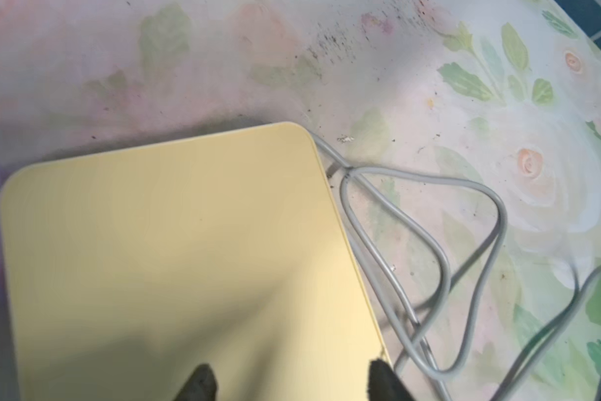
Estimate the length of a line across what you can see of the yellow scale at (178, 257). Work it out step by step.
True span ≈ 12.2 cm
Opposite edges: (12, 326), (360, 279)
Span in pixels = √((360 - 12)² + (326 - 279)²) = 351 px
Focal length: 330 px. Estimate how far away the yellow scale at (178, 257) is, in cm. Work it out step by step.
Depth = focal length · true span / span in pixels = 330 · 12.2 / 351 = 11.5 cm
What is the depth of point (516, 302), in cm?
21.1
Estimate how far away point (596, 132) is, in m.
0.302
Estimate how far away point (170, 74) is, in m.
0.185
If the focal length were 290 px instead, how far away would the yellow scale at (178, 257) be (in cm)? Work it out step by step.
Depth = focal length · true span / span in pixels = 290 · 12.2 / 351 = 10.1 cm
